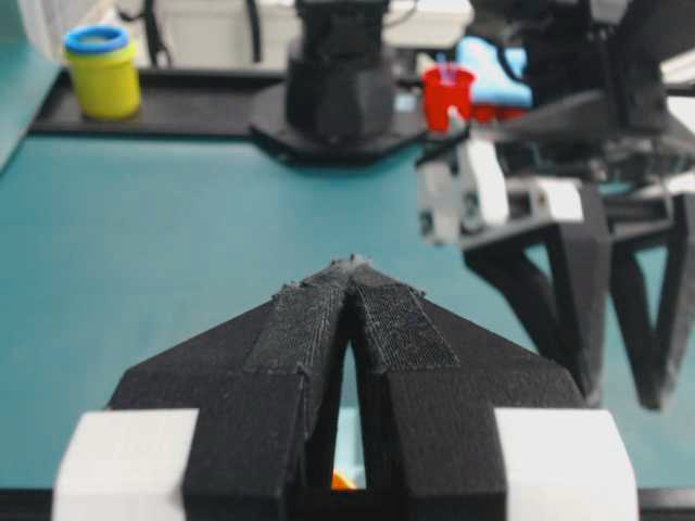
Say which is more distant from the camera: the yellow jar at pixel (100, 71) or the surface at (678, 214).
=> The yellow jar at pixel (100, 71).
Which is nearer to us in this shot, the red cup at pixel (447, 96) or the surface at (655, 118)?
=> The surface at (655, 118).
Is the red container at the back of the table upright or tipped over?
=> Upright.
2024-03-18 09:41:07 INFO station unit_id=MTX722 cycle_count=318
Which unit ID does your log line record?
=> MTX722
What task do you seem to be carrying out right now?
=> I seem to be reaching down to a small item on the table with my gripper.
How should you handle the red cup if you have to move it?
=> Grip it gently and keep it upright.
